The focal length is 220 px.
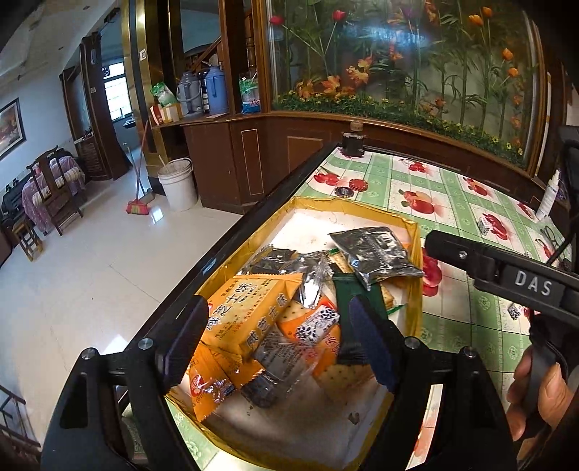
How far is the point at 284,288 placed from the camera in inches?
7.24

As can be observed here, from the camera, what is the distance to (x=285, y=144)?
1.338 metres

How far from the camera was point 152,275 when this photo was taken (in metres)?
1.257

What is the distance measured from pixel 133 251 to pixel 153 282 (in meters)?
0.429

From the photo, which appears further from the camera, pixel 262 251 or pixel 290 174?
pixel 290 174

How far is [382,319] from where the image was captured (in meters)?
0.085

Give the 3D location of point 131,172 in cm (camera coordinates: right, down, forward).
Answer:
(-228.5, -101.3, 281.2)

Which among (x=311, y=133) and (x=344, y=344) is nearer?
(x=344, y=344)

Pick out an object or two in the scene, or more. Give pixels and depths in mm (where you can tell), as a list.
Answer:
- orange biscuit pack (245, 301): 175 mm
- dark green pack (355, 291)
- silver foil pack (376, 254): 205 mm
- yellow-rimmed tray (362, 207): 281 mm

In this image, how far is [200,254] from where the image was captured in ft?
4.532

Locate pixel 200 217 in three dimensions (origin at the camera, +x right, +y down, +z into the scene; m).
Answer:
(-0.619, -0.160, 1.701)

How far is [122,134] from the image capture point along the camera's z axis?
2965mm

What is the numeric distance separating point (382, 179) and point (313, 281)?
34.4 centimetres

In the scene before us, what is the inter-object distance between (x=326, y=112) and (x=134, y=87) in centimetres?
174.8

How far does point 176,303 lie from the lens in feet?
0.750

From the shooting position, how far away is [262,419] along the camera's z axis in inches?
5.33

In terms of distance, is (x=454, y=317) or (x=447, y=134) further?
(x=447, y=134)

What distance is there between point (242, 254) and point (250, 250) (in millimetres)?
14
